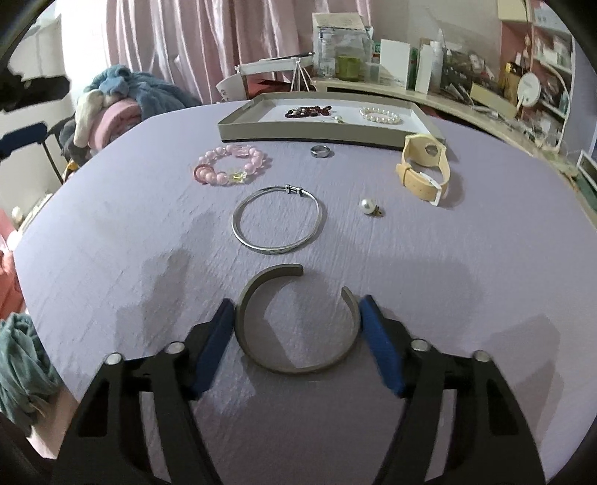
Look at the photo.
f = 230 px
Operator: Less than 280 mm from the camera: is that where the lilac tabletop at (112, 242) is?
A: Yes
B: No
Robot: A
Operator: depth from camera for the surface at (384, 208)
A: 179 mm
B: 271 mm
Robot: A
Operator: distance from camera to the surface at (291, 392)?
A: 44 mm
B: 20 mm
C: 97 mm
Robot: C
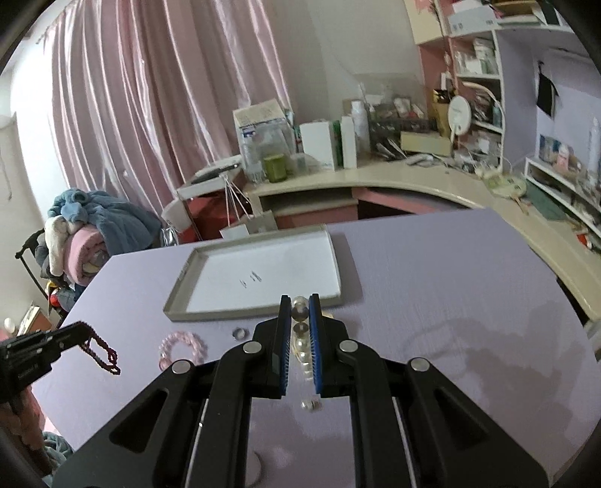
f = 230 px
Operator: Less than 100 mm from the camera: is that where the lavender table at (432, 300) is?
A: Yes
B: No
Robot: B
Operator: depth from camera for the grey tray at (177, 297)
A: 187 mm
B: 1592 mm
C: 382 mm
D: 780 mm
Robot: C
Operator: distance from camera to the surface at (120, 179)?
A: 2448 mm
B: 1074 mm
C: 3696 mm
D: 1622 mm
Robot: B
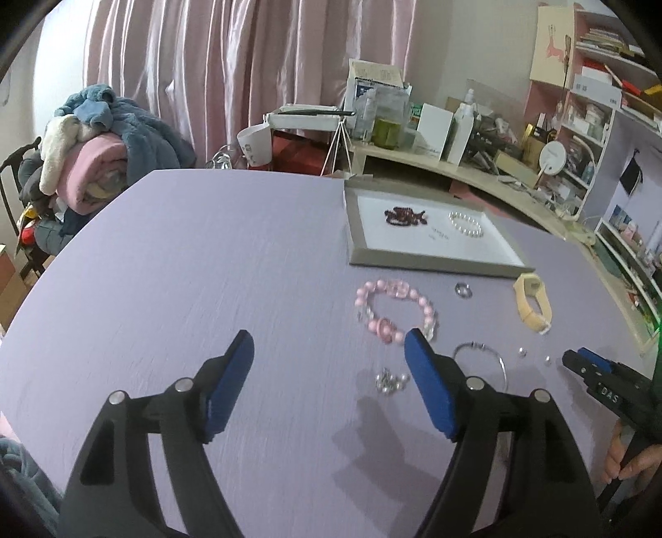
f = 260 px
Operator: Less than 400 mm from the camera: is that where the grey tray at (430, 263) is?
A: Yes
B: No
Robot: A
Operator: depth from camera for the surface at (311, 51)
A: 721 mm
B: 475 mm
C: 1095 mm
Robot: A
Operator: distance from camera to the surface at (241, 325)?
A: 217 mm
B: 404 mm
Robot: A
